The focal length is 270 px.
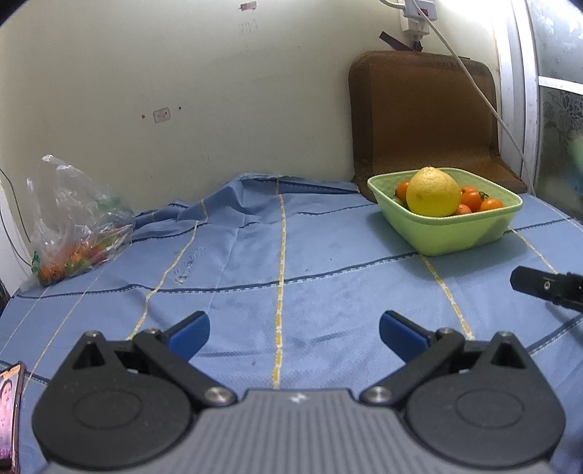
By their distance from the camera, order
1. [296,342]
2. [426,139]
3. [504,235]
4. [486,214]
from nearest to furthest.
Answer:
[296,342]
[486,214]
[504,235]
[426,139]

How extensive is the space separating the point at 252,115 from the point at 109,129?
0.302 m

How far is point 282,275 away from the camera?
0.292 meters

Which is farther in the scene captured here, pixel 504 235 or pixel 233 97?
pixel 233 97

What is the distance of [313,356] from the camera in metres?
0.196

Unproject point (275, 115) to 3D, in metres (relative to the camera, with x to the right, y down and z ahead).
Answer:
(-0.042, -0.248, 0.454)

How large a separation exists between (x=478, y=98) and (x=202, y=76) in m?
0.573

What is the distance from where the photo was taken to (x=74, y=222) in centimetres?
36.6

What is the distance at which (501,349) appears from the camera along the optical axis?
71mm

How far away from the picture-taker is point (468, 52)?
1.277 ft

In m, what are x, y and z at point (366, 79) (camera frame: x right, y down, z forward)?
(0.123, -0.307, 0.406)

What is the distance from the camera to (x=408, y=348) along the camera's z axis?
10.5 centimetres

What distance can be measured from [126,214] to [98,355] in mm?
476

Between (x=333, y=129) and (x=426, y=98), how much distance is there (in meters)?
0.202

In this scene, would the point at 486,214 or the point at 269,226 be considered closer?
the point at 486,214

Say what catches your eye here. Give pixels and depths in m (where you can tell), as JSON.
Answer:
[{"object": "brown mat", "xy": [423, 120], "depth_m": 0.452}, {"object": "clear plastic bag", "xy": [73, 222]}]

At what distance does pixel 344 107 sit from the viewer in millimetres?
455

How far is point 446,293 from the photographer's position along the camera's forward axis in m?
0.224
